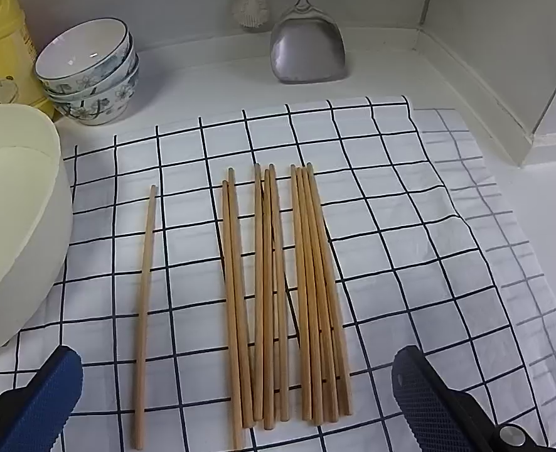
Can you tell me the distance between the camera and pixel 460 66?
18.61 inches

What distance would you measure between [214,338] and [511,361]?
253mm

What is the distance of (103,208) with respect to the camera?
1.133 feet

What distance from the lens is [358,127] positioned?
40.9 cm

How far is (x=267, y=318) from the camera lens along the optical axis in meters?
0.287

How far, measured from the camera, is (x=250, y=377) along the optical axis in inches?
10.25

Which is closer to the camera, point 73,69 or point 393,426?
point 393,426

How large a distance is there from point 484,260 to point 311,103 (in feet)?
0.791

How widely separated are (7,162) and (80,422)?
0.292 meters

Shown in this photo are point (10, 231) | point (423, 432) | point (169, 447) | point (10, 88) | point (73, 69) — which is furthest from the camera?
point (73, 69)

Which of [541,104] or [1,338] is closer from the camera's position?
[1,338]

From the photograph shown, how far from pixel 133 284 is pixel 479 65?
0.504 m

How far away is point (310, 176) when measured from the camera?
374 millimetres

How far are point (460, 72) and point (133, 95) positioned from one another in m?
0.450

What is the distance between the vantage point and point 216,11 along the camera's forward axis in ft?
1.459

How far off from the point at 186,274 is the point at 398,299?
0.580 ft

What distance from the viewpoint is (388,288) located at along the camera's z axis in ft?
1.021

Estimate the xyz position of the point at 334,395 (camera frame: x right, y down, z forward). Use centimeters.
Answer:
(4.3, 11.9, 25.4)

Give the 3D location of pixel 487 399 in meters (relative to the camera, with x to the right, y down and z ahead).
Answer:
(0.172, 0.134, 0.255)

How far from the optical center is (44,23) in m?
0.372

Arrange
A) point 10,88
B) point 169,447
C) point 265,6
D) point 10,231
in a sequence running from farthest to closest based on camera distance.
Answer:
point 265,6, point 10,88, point 10,231, point 169,447

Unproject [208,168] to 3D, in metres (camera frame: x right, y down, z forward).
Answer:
(-0.069, -0.057, 0.377)
